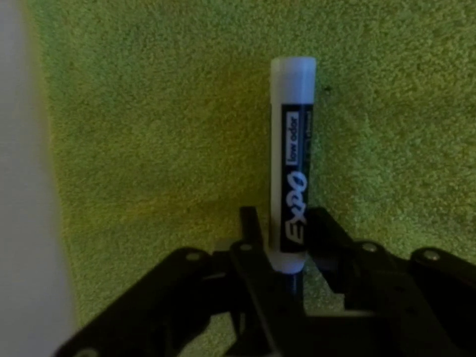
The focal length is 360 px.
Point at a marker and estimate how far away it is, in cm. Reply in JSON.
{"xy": [292, 144], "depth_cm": 15.2}
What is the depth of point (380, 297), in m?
0.094
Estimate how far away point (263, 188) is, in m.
0.177
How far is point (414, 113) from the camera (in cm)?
15.0
